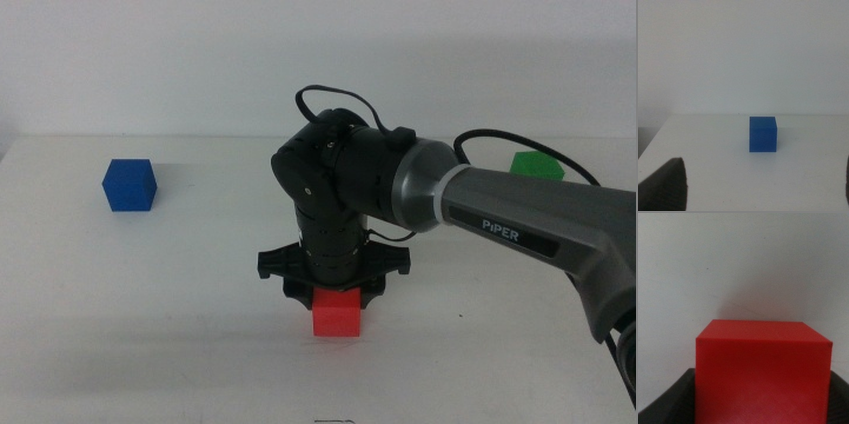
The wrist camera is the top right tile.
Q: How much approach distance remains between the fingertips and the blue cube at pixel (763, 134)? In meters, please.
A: 0.325 m.
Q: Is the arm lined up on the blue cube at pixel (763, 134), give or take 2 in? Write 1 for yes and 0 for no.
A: 0
